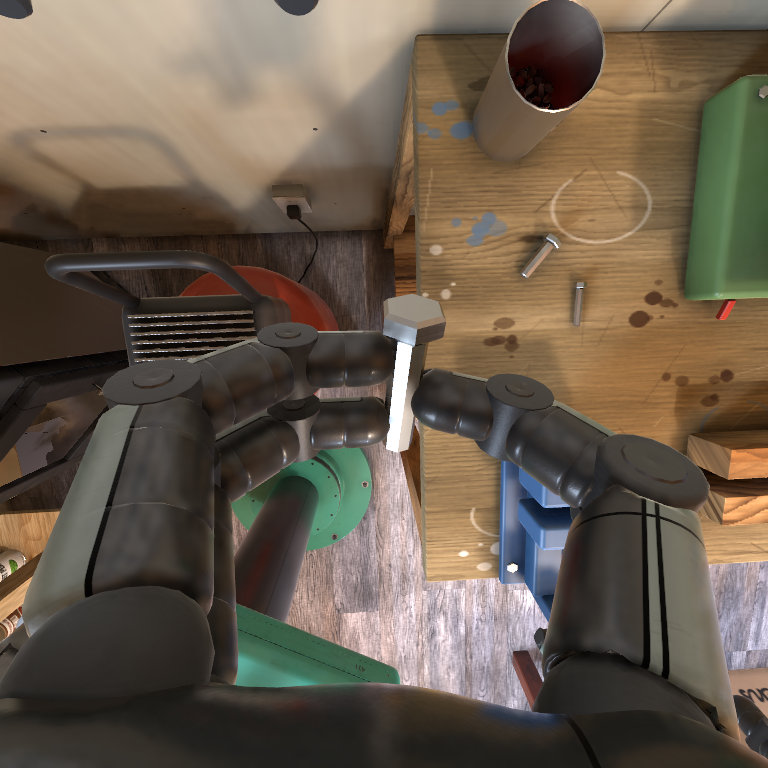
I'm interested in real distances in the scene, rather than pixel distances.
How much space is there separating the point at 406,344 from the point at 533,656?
2.04 meters

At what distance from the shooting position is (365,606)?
1537 mm

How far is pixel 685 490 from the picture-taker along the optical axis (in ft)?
0.23

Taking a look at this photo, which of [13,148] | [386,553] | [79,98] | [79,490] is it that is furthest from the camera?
[386,553]

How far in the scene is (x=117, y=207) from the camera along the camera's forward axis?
93.2 centimetres

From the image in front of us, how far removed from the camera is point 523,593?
155.6 cm

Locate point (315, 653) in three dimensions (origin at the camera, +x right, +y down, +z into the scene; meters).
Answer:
(-0.112, 0.442, 0.605)

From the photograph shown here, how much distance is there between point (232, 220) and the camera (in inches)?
42.98

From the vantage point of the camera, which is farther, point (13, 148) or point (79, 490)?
point (13, 148)

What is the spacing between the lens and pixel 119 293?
560mm

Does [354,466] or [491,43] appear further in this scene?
[354,466]

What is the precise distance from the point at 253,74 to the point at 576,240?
0.44 m

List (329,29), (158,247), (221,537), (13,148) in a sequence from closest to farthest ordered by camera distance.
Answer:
(221,537) → (329,29) → (13,148) → (158,247)

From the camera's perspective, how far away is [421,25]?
38.5 centimetres

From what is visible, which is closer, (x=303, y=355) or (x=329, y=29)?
(x=303, y=355)

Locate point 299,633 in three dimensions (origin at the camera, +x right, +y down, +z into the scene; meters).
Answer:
(-0.144, 0.424, 0.626)

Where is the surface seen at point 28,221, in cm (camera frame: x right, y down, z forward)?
(-98.6, -45.1, 102.3)

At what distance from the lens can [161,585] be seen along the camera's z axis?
43 mm

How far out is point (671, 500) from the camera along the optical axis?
69mm

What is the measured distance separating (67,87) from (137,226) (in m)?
0.75

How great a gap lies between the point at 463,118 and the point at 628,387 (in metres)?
0.38

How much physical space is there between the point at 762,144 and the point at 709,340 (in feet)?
0.69

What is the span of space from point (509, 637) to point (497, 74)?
191.7 cm
